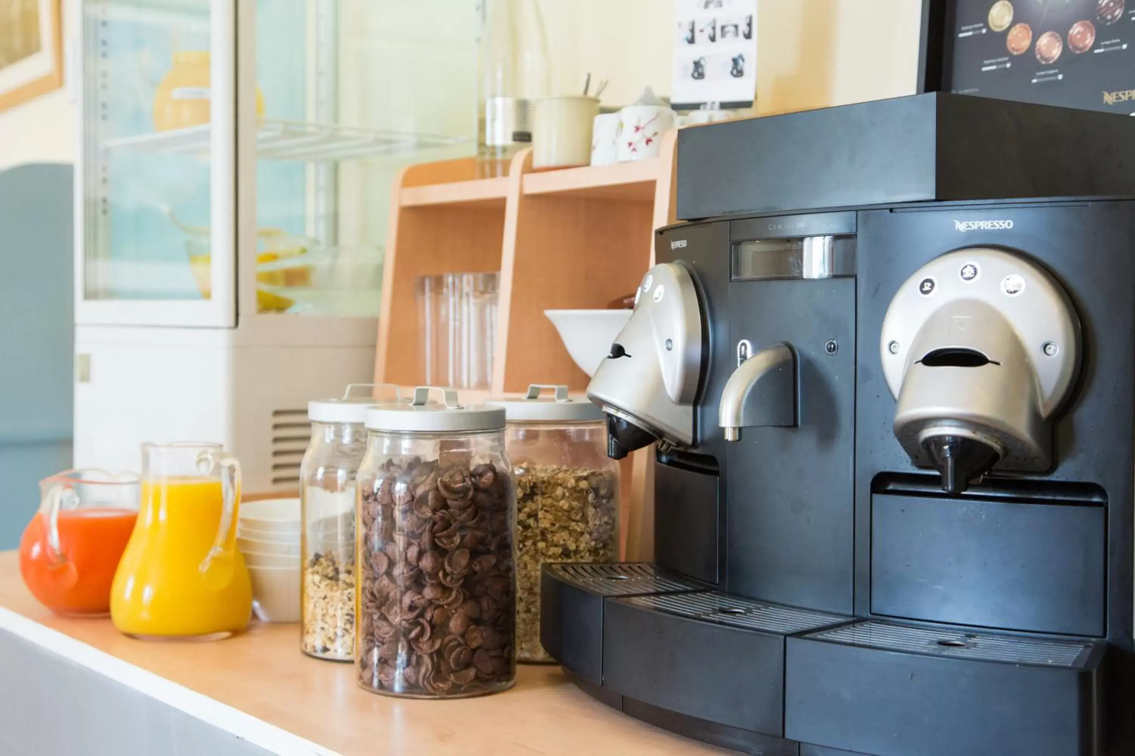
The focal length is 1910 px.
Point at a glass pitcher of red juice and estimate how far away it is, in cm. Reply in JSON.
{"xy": [78, 539], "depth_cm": 176.5}
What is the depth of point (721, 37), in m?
1.88
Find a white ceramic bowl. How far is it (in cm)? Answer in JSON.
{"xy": [588, 333], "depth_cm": 185.5}
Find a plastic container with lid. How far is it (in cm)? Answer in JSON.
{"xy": [435, 550], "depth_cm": 148.1}
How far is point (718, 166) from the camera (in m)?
1.46
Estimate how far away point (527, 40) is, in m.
2.13
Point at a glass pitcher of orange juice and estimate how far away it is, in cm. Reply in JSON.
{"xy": [183, 547], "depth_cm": 170.6}
